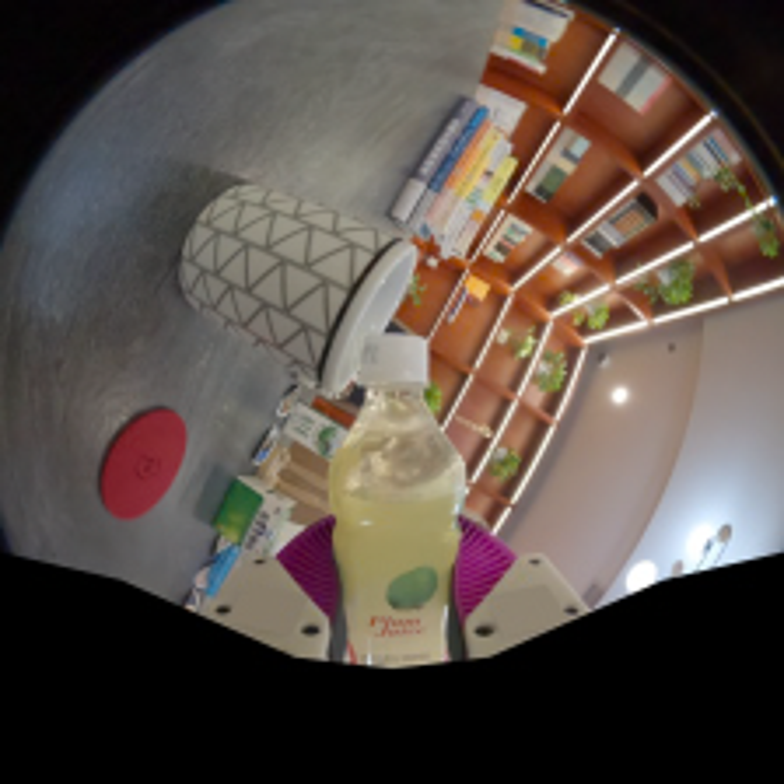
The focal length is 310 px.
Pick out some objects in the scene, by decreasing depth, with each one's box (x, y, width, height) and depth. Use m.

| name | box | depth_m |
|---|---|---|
| green potted plant | [406, 273, 21, 35] | 2.388 |
| green potted plant | [490, 448, 32, 32] | 2.323 |
| green potted plant | [536, 350, 31, 42] | 2.316 |
| green potted plant | [511, 326, 28, 34] | 2.312 |
| green potted plant | [560, 290, 49, 39] | 1.963 |
| book | [392, 98, 88, 130] | 0.326 |
| book | [410, 105, 80, 133] | 0.325 |
| green box | [214, 476, 48, 70] | 0.324 |
| white patterned bin | [178, 186, 238, 210] | 0.100 |

